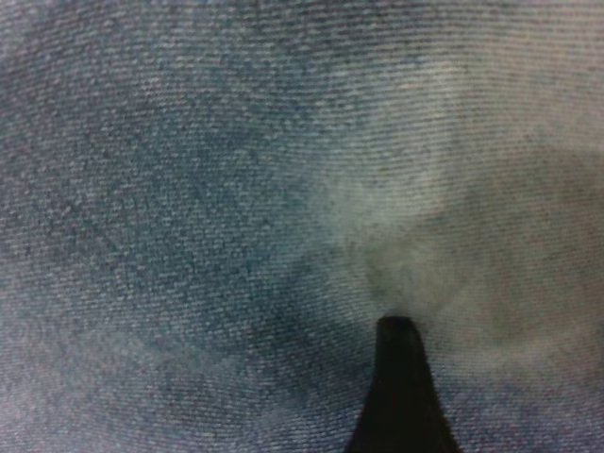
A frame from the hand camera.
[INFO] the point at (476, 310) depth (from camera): 125 millimeters
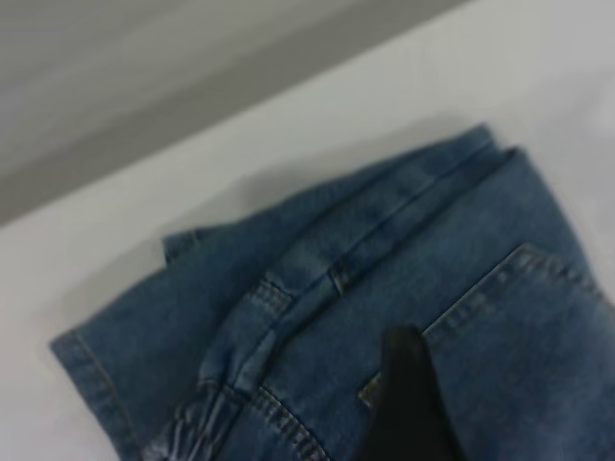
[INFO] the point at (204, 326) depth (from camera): 336 millimeters
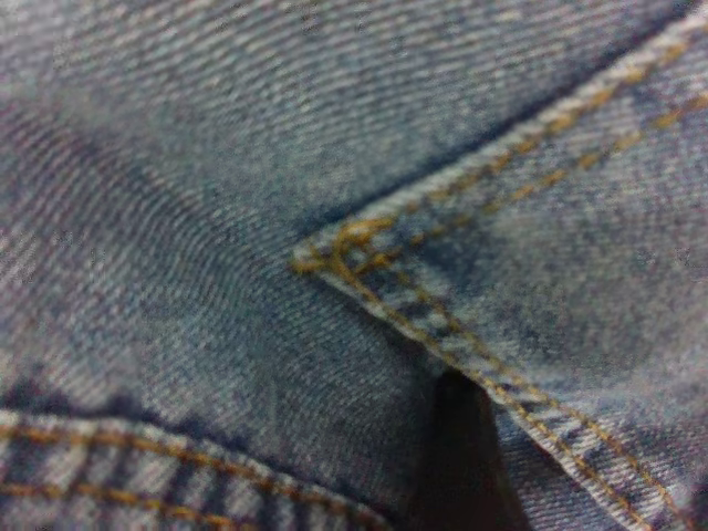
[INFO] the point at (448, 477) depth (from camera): 91 millimeters
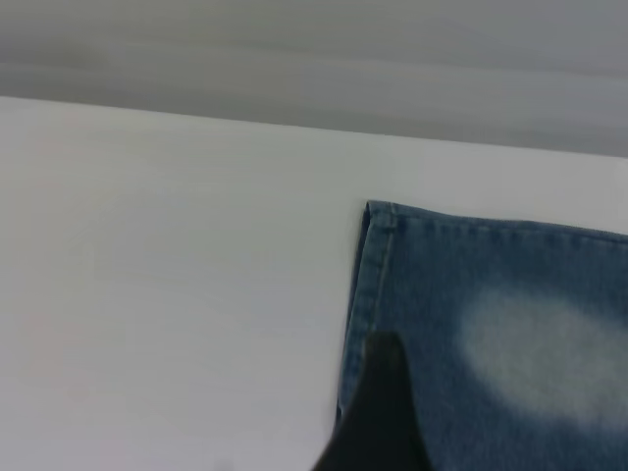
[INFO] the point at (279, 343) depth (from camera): 412 millimeters
